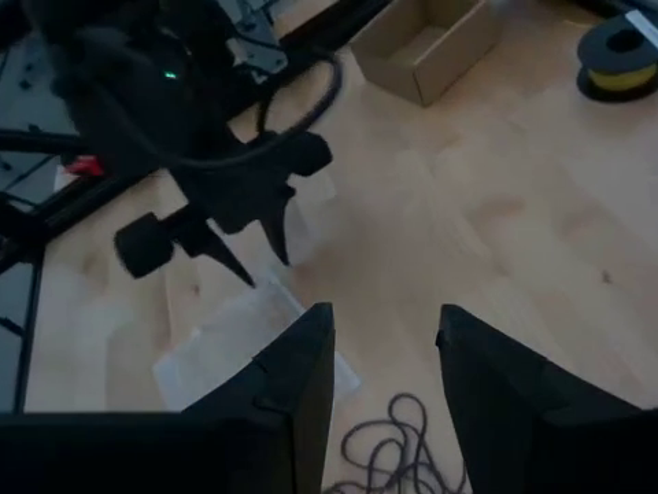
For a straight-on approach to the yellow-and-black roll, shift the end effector eight inches right and three inches up.
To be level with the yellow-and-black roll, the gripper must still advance eleven inches.
